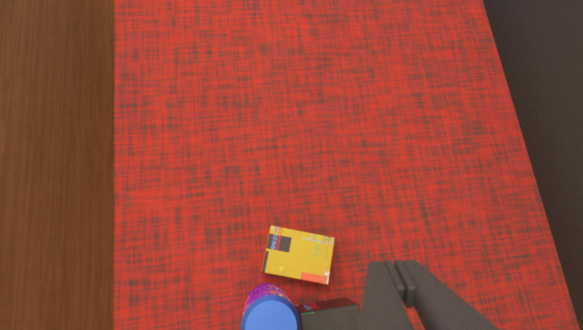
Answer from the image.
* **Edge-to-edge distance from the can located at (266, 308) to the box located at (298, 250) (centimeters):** 1.2 cm
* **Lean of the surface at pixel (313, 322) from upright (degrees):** 90°
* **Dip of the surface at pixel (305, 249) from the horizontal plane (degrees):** 0°
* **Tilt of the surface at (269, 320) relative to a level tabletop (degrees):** 0°
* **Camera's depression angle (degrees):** 75°
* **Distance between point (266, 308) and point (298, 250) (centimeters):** 11.9 cm
